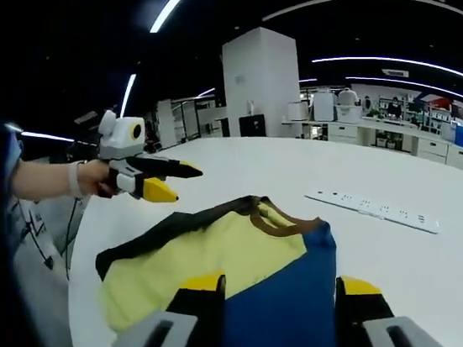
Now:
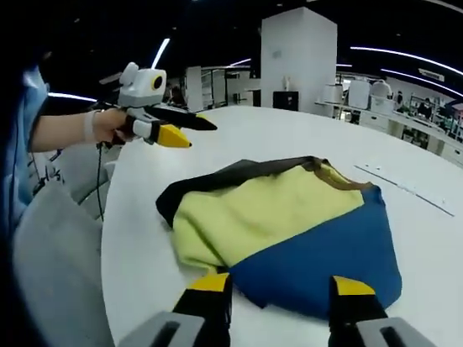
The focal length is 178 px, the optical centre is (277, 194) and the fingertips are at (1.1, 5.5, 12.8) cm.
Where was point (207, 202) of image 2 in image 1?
[123, 276]
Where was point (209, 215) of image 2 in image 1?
[123, 292]
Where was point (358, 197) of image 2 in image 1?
[299, 244]
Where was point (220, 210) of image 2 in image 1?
[134, 284]
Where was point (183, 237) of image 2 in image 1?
[110, 311]
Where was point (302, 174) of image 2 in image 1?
[236, 221]
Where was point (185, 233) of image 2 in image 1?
[110, 307]
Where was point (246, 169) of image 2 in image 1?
[174, 225]
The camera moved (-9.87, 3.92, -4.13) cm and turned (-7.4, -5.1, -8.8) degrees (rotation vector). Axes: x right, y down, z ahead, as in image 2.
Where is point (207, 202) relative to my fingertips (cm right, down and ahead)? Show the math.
Match in image 1: (123, 276)
Lens distortion: too large to triangulate
Estimated depth ≈ 21.4 cm
Right of the camera ≈ -8.9 cm
Down from the camera ≈ 1.1 cm
Offset = (right, down, depth) - fingertips = (-8.9, 1.1, 21.4) - (1.1, 5.5, 12.8) = (-10.0, -4.4, 8.6) cm
Between the fingers? no
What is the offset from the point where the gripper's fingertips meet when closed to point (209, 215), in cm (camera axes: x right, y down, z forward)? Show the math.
Match in image 1: (123, 292)
Lens distortion: too large to triangulate
Estimated depth ≈ 19.5 cm
Right of the camera ≈ -7.9 cm
Down from the camera ≈ 2.5 cm
Offset = (right, down, depth) - fingertips = (-7.9, 2.5, 19.5) - (1.1, 5.5, 12.8) = (-9.0, -3.0, 6.7) cm
Between the fingers? no
